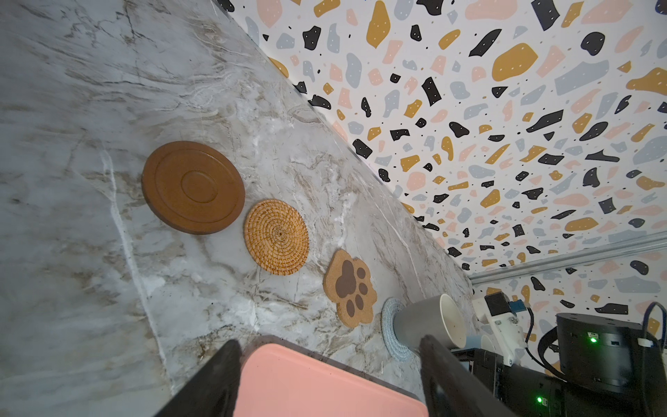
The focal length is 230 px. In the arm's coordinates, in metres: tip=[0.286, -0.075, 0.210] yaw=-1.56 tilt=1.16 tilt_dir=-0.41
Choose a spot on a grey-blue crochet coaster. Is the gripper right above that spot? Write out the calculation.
Grey-blue crochet coaster: at (389, 333)
Where the gripper would land: (180, 362)
Offset right in the image ≈ 0.332 m
Offset up in the image ≈ 0.042 m
Image right, in the arm's axes = (cos(yaw), sin(yaw)) = (cos(-1.56), sin(-1.56)) = (0.011, -1.000)
Image up, in the arm's axes = (-sin(yaw), cos(yaw)) = (1.000, 0.011)
Move = offset right × image right + offset up × image up = 0.332 × (0.011, -1.000) + 0.042 × (1.000, 0.011) = (0.046, -0.332) m
Target = tip + move = (0.286, -0.075) + (0.046, -0.332) = (0.332, -0.407) m
Distance to move = √(0.046² + (-0.332)²) = 0.335 m
Lined up (within 0.02 m)? 0.335 ≥ 0.02, so no
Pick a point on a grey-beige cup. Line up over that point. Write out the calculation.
Grey-beige cup: at (422, 323)
Where the gripper would land: (180, 362)
Offset right in the image ≈ 0.336 m
Offset up in the image ≈ 0.051 m
Image right, in the arm's axes = (cos(yaw), sin(yaw)) = (cos(-1.56), sin(-1.56)) = (0.011, -1.000)
Image up, in the arm's axes = (-sin(yaw), cos(yaw)) = (1.000, 0.011)
Move = offset right × image right + offset up × image up = 0.336 × (0.011, -1.000) + 0.051 × (1.000, 0.011) = (0.055, -0.335) m
Target = tip + move = (0.286, -0.075) + (0.055, -0.335) = (0.341, -0.410) m
Distance to move = √(0.055² + (-0.335)²) = 0.339 m
Lined up before moving (within 0.02 m)? 0.339 ≥ 0.02, so no
